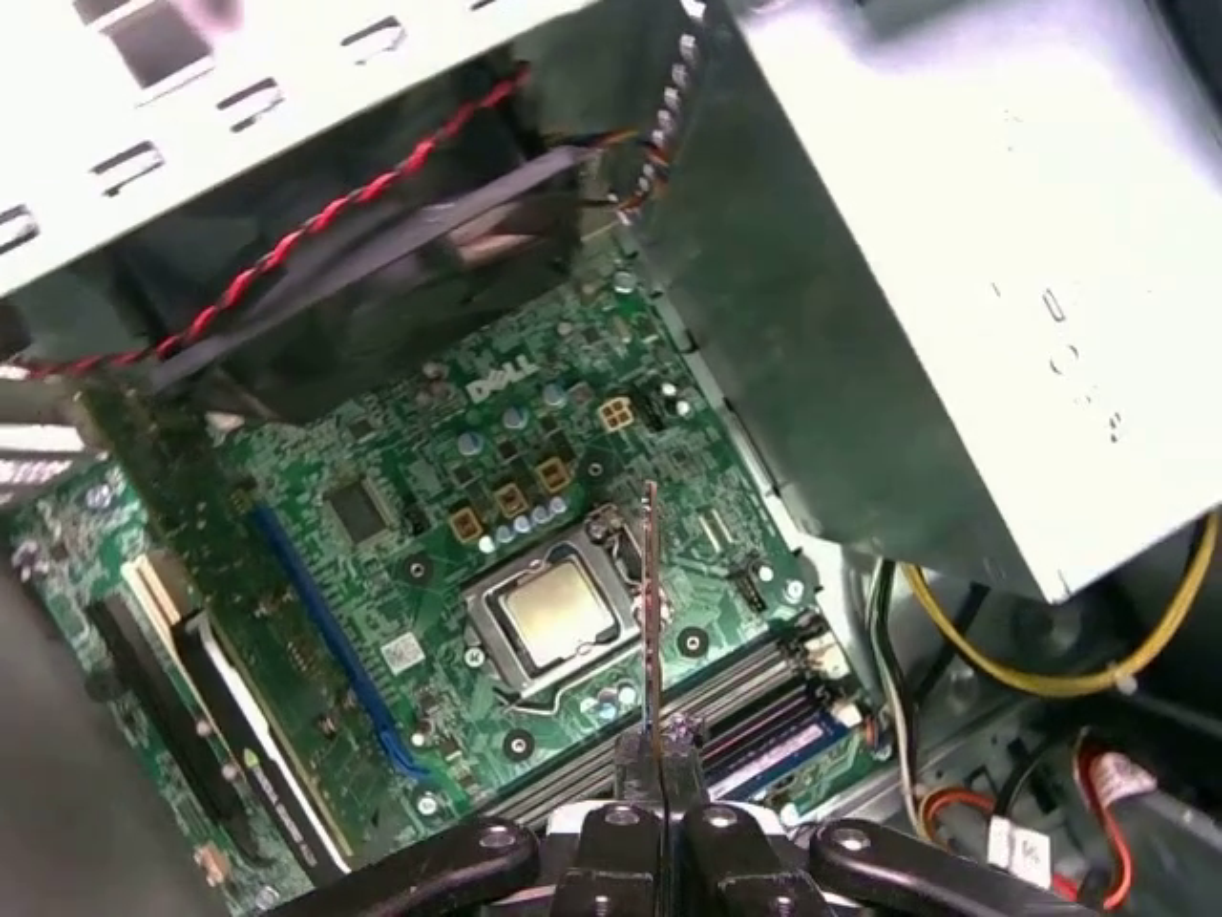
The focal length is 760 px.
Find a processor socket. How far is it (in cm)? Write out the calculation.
Pixel: (548, 612)
Edges: (485, 649), (623, 573)
Span in pixels = √((623 − 485)² + (649 − 573)²) = 158 px
Real span ≈ 5.8 cm
Depth = focal length × real span ÷ span in pixels = 760 × 5.8 ÷ 158 = 27.9 cm
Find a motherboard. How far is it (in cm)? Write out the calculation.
Pixel: (379, 597)
Edges: (102, 697), (769, 513)
Span in pixels = √((769 − 102)² + (697 − 513)²) = 692 px
Real span ≈ 24.9 cm
Depth = focal length × real span ÷ span in pixels = 760 × 24.9 ÷ 692 = 27.3 cm
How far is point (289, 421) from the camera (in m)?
0.210
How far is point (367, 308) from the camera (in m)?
0.167
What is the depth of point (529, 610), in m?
0.276
